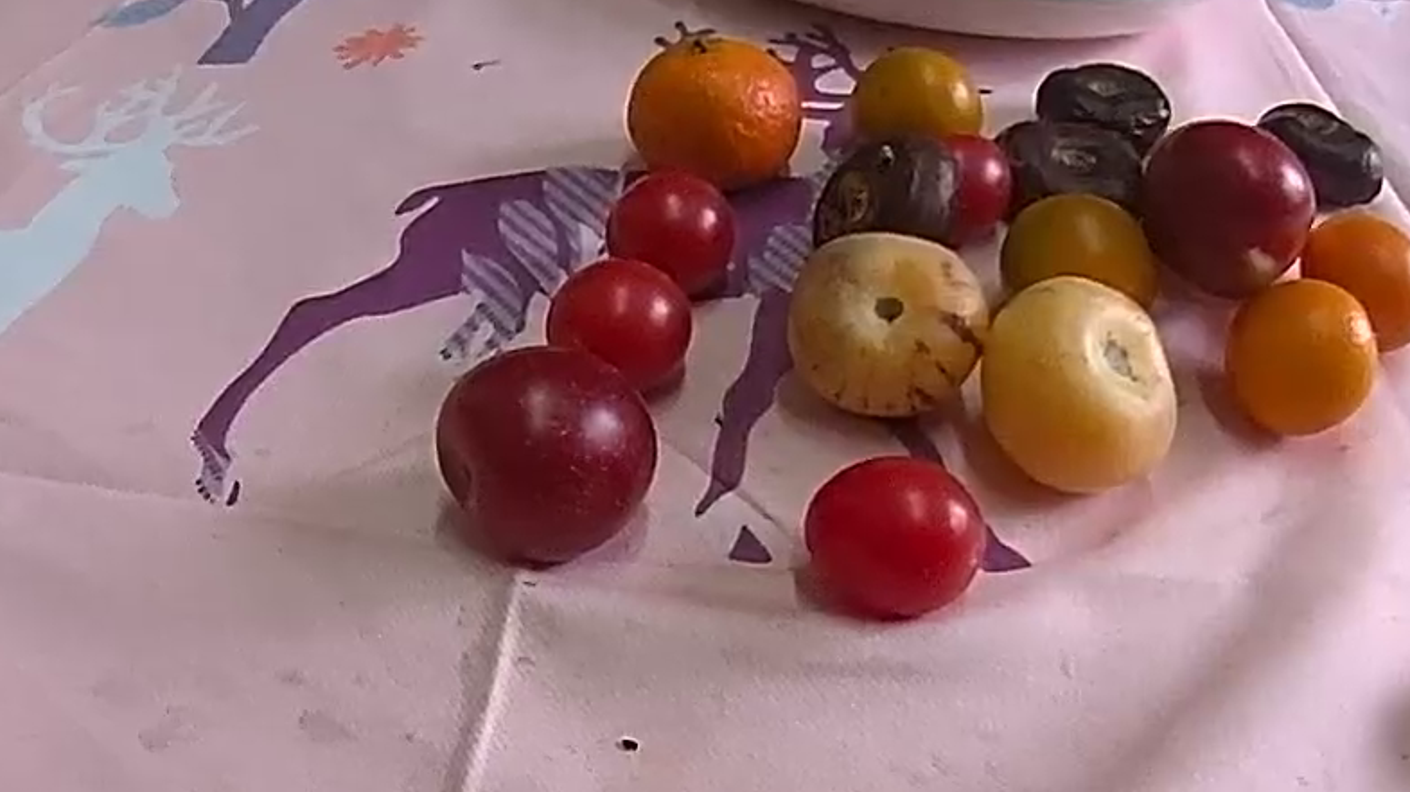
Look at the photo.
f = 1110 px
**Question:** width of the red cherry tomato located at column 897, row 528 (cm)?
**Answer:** 3.1 cm

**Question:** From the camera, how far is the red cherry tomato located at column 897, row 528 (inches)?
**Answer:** 7.3 in

